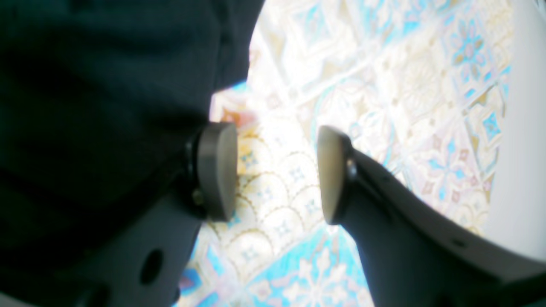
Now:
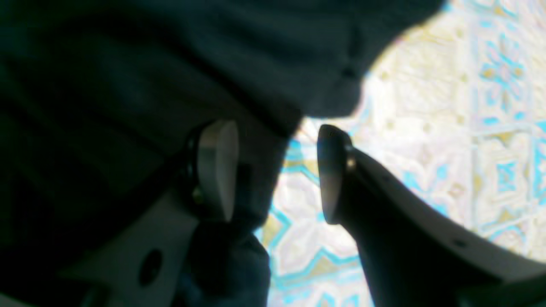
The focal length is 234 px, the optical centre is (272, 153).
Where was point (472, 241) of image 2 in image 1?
on the gripper
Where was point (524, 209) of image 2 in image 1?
[358, 60]
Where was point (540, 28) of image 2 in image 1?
out of view
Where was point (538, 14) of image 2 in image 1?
out of view
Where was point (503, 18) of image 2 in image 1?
out of view
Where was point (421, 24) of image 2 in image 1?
out of view
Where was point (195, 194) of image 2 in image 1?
on the gripper
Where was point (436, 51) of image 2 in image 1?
out of view
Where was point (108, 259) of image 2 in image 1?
on the gripper
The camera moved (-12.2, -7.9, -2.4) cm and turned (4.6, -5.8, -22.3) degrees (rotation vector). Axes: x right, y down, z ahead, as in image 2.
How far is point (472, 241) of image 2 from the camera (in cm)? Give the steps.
Same point in image 1: it moves with the camera, so can't triangulate
Estimated depth ≈ 5.1 cm
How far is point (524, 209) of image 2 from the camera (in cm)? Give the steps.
Same point in image 1: (358, 60)
Lens distortion: small
Corrected for the turn = (358, 60) rotated by (-4.6, 5.8, 22.3) degrees = (410, 121)
Disparity in x = 410 - 524 = -114 px
Pixels from centre = 410 - 272 = 138 px
Depth = (focal length * move right - pixels from centre * move ahead) / disparity = (234 * (-12.2) - 138 * (-2.4)) / (-114) = (-2854.8 - (-331.2)) / (-114) = -2523.6 / (-114) = 22.1 cm
